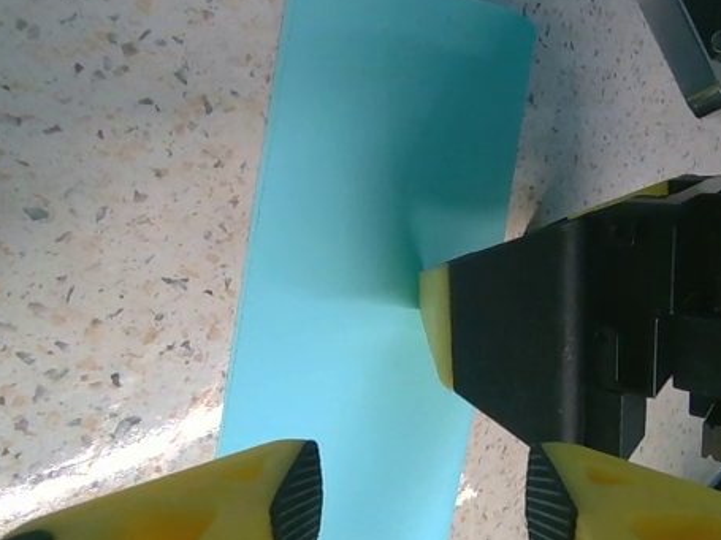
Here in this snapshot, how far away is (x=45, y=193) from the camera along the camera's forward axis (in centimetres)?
13.4

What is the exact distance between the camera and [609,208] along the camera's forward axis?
137 mm

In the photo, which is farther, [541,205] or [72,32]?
[541,205]

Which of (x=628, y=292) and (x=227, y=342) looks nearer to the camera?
(x=628, y=292)

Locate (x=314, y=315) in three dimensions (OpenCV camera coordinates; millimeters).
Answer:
(-13, 13, 184)

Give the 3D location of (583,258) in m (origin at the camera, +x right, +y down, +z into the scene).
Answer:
(0.051, -0.003, 0.138)

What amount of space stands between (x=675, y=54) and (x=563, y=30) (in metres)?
0.096

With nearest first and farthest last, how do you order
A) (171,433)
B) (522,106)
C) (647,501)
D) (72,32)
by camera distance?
(647,501) → (72,32) → (171,433) → (522,106)

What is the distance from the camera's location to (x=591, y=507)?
0.222 ft

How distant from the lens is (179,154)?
15.0 centimetres

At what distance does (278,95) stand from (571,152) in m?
0.144

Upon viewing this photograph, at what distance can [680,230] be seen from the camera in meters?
0.129

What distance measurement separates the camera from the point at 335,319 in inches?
7.43

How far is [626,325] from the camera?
5.44 inches

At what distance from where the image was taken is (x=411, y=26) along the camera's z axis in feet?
0.615

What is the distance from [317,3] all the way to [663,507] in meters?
0.147

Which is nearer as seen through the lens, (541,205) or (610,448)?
(610,448)

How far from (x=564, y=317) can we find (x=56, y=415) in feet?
0.382

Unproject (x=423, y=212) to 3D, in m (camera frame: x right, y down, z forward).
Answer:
(0.021, -0.019, 0.205)

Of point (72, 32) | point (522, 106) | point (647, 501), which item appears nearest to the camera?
point (647, 501)

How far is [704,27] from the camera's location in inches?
5.60

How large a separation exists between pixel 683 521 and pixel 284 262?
0.409 feet

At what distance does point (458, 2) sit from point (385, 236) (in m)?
0.082
